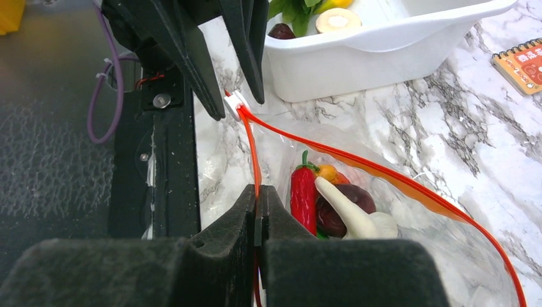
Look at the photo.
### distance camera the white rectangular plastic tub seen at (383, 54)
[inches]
13.6 inches.

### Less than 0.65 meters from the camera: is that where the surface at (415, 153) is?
Yes.

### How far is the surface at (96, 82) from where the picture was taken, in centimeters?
49.0 centimeters.

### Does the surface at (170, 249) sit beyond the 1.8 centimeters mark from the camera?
Yes.

